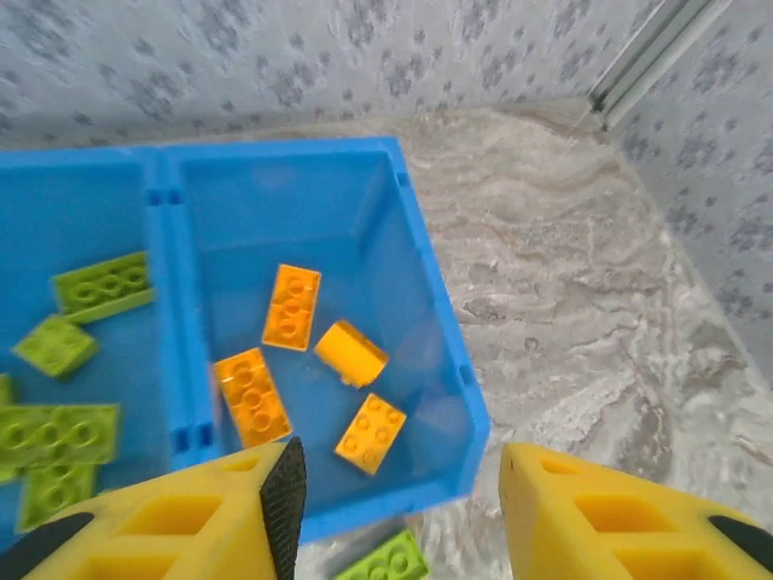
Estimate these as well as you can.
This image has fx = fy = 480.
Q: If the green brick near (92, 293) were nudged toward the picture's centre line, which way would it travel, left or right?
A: right
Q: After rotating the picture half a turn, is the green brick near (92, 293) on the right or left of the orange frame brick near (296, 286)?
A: right
